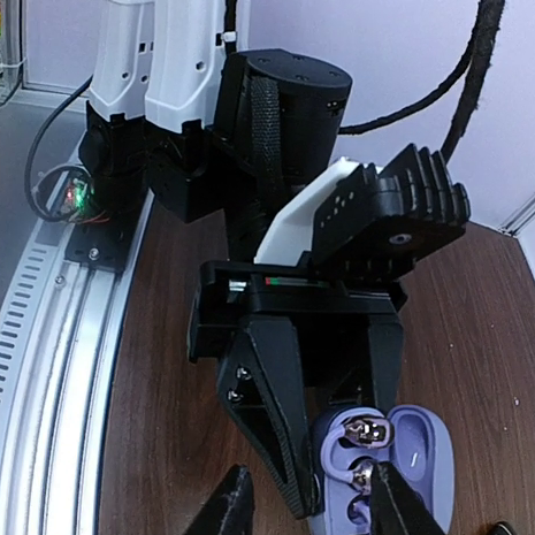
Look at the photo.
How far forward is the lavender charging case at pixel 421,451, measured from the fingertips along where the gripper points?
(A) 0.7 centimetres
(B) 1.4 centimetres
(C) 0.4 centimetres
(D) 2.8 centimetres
(D)
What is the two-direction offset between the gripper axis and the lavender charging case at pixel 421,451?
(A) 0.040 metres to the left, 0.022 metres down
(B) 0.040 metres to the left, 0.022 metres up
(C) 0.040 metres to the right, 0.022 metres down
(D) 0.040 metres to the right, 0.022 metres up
(C)
